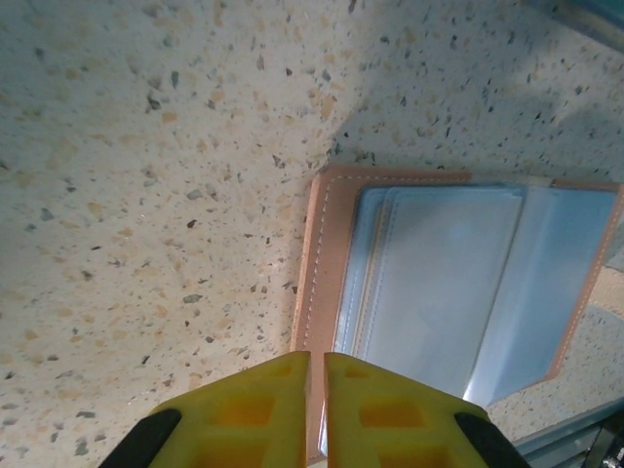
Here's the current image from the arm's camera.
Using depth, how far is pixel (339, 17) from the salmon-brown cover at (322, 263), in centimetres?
The Euclidean distance from pixel (339, 17) to the salmon-brown cover at (322, 263) measures 6.2 cm.
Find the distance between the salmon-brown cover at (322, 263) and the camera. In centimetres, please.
Along the camera's viewing axis, the salmon-brown cover at (322, 263) is 10.6 cm out.
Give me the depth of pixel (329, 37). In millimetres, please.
Pixel (329, 37) lies at roughly 90 mm from the camera.
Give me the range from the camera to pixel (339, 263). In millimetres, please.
Along the camera's viewing axis, pixel (339, 263) is 107 mm out.
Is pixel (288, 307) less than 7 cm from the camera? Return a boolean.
False
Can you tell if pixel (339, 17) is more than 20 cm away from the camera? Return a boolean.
False
